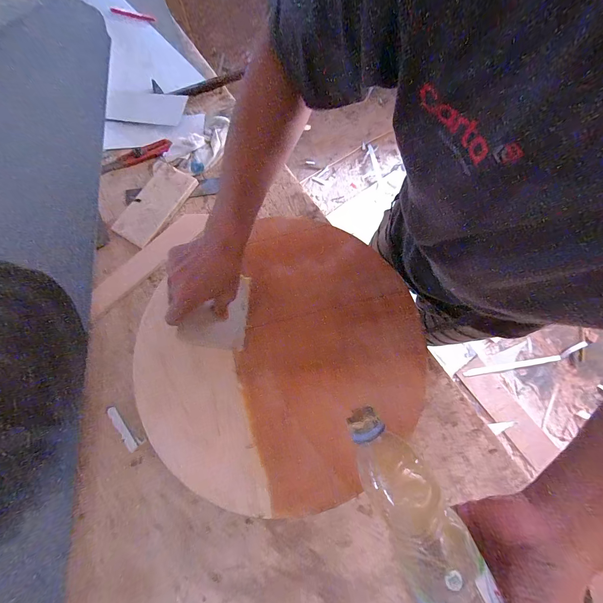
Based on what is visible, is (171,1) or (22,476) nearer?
(22,476)

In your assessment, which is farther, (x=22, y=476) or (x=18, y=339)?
(x=18, y=339)

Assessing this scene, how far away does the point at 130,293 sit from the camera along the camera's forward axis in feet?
1.82

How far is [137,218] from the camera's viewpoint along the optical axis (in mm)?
585

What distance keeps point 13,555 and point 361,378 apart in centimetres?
60.5

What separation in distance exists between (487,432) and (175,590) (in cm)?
56.3

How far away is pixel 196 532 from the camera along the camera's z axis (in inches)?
17.85

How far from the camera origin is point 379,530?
0.44m

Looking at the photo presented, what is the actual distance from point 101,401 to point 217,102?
712 mm

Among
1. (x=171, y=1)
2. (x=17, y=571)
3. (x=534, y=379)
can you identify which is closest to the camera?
(x=17, y=571)

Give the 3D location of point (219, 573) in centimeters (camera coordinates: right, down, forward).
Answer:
(-13.0, 43.4, 43.7)

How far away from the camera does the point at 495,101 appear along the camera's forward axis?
317mm

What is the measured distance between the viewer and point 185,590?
16.82 inches

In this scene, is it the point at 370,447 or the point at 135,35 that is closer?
the point at 370,447

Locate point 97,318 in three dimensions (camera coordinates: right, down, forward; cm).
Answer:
(-40.8, 3.4, 54.8)

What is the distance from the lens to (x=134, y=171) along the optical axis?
62.4cm

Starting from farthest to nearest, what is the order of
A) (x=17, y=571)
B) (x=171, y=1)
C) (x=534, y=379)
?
(x=534, y=379)
(x=171, y=1)
(x=17, y=571)

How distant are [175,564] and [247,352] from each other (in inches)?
13.91

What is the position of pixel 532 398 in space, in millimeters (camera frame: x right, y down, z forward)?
(987, 412, 1169)

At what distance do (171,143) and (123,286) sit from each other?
0.34m

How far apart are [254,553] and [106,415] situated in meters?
0.35

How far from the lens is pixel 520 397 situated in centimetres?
117.9

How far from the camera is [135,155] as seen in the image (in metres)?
0.62
